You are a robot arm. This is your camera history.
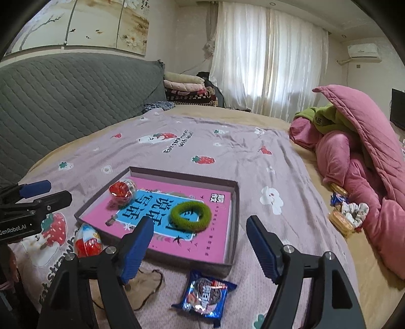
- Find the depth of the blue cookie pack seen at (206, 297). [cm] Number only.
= 15.2
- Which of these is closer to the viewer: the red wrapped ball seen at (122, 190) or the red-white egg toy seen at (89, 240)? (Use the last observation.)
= red-white egg toy
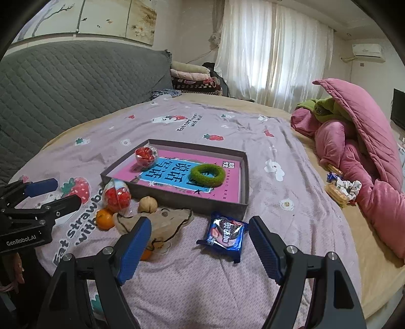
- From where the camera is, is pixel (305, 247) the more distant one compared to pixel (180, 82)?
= no
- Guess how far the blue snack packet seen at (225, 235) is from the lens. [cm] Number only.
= 21.2
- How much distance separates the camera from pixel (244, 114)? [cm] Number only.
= 87.8
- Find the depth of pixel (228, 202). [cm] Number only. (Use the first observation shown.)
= 34.1
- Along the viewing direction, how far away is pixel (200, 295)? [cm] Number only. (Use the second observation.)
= 15.2
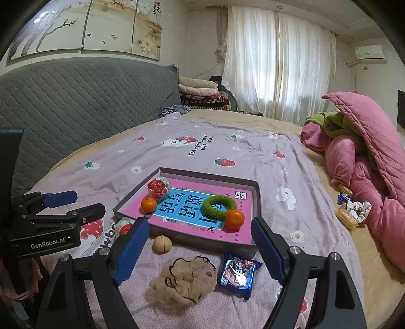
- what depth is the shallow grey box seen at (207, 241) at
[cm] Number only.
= 24.7
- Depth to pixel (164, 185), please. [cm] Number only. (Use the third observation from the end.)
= 39.0
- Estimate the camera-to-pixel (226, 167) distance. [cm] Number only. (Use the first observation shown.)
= 49.5
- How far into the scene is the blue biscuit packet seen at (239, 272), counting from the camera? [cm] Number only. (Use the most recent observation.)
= 20.2
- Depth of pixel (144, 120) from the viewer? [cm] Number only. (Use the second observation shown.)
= 65.6
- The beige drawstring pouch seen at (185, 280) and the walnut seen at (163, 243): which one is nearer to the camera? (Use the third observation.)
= beige drawstring pouch
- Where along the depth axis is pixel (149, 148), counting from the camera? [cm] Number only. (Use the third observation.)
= 63.1
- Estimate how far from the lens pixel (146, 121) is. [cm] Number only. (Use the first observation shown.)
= 86.4
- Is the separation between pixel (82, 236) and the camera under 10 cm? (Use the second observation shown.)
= no
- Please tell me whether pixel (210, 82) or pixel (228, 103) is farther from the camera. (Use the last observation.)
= pixel (228, 103)
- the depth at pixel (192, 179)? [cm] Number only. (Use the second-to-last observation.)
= 33.8
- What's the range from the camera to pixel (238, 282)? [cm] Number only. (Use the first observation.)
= 18.1
